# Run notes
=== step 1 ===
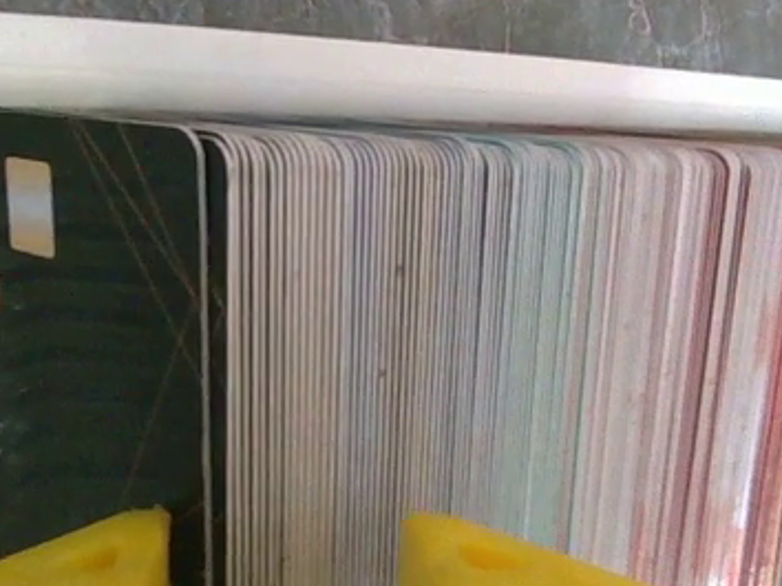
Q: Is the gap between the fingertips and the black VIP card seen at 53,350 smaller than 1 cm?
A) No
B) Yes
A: A
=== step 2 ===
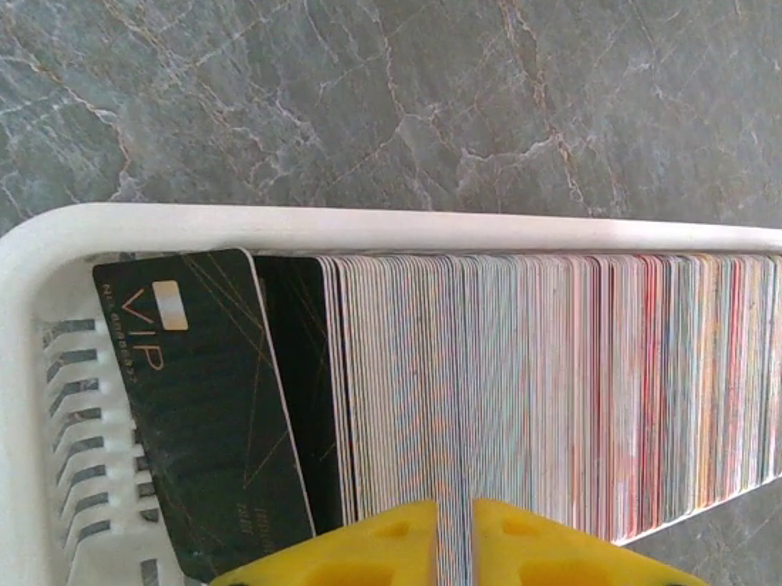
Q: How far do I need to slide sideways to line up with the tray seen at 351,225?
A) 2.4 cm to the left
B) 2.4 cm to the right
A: A
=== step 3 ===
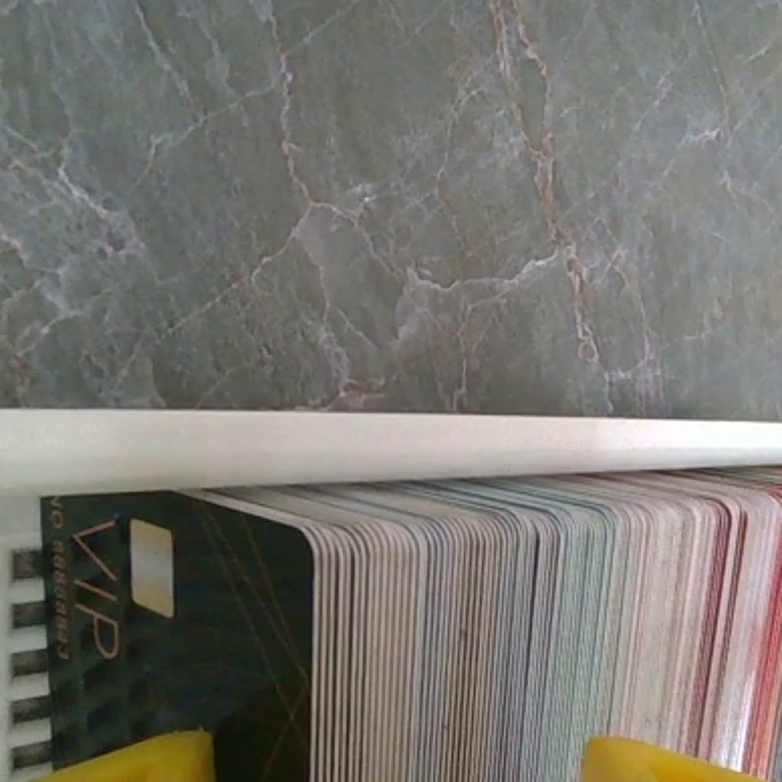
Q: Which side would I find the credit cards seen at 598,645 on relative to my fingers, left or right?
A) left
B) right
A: B
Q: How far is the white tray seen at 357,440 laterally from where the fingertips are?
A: 0.6 cm to the left
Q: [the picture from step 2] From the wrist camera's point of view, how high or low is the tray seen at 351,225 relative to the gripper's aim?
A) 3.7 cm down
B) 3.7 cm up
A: B
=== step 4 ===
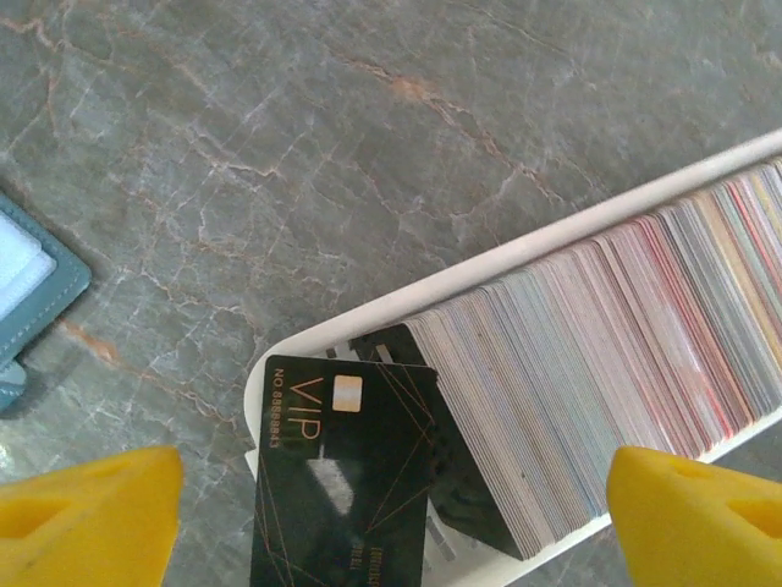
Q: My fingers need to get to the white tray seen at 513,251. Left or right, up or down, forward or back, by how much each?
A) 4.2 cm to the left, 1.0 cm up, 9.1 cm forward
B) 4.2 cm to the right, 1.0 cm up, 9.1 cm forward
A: B
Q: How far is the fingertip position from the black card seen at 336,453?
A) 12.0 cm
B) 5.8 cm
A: B
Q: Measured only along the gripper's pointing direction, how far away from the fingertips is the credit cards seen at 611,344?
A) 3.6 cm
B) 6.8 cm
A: B
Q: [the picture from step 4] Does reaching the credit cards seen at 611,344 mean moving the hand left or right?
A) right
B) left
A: A
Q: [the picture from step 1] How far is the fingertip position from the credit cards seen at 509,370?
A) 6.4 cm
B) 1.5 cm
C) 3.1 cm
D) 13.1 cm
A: C
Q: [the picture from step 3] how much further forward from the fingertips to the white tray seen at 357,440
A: 2.0 cm
